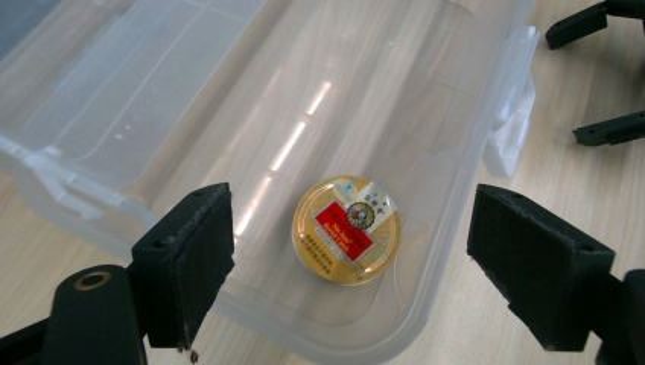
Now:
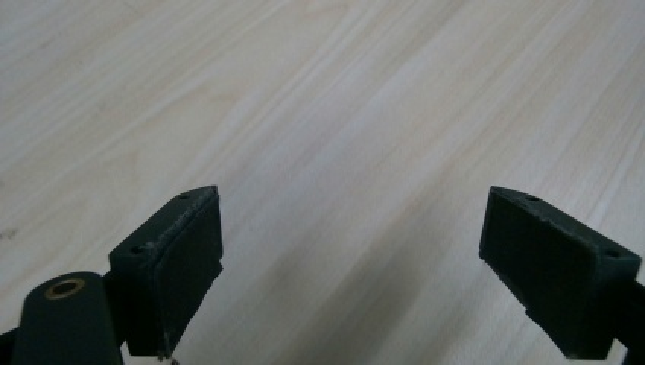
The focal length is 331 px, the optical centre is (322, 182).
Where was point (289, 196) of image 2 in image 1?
out of view
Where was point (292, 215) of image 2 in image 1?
out of view
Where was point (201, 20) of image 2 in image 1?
out of view
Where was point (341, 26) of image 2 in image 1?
out of view
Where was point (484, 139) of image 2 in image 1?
out of view
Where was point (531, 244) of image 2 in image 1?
on the gripper
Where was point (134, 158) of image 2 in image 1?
out of view
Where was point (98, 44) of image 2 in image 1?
out of view
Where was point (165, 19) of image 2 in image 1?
out of view
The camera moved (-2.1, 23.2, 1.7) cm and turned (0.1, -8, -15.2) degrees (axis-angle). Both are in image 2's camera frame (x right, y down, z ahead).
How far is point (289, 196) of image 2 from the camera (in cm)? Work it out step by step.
In image 1: out of view, so can't triangulate
Depth by eye ~ 14.3 cm
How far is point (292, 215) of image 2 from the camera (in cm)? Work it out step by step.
In image 1: out of view, so can't triangulate
Depth by eye ~ 14.0 cm
